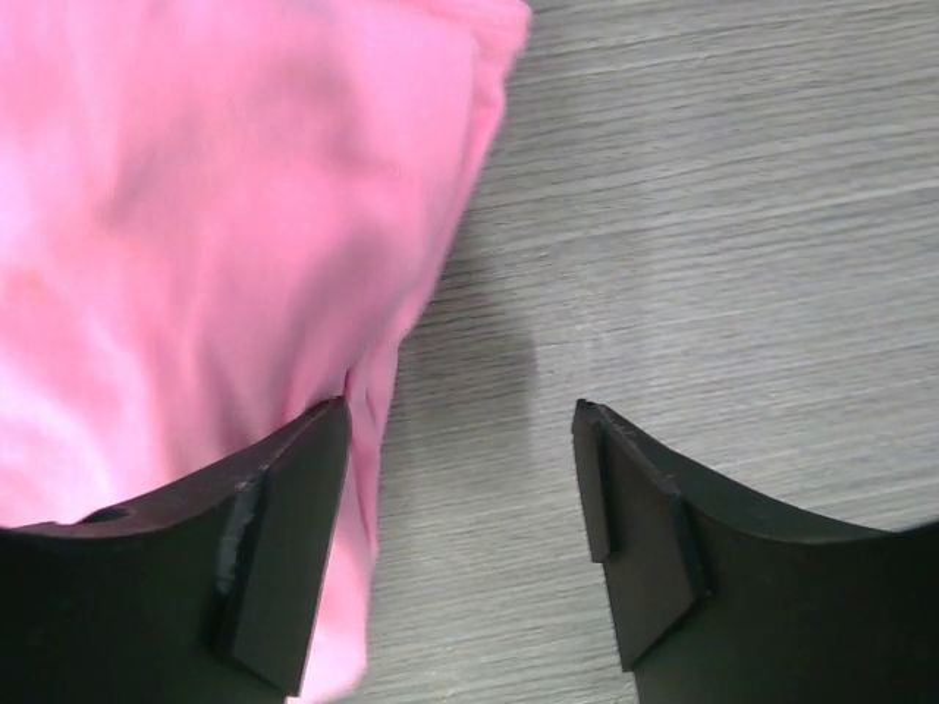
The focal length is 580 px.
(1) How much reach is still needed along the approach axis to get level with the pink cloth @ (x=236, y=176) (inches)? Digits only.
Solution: 1.4
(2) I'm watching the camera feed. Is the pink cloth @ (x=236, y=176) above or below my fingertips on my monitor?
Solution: above
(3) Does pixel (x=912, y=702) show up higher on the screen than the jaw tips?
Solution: no
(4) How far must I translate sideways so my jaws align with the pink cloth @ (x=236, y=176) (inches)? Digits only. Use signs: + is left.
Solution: 2.1
